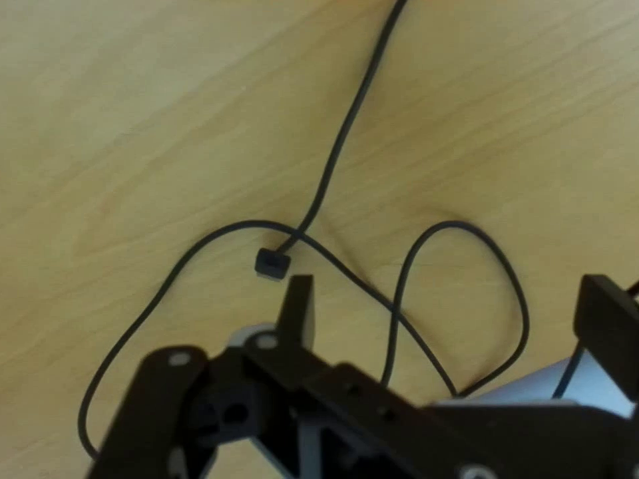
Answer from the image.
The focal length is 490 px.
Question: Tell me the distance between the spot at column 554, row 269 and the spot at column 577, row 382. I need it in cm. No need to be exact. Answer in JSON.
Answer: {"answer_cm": 8}

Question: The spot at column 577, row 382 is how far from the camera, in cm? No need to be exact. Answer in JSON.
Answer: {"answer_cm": 27}

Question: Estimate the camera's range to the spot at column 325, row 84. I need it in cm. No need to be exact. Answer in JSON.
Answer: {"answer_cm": 20}

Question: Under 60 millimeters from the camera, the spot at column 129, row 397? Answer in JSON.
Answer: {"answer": false}

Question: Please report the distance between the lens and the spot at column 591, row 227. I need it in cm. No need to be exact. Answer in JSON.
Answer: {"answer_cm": 23}

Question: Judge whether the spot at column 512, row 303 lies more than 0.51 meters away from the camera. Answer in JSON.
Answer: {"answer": false}

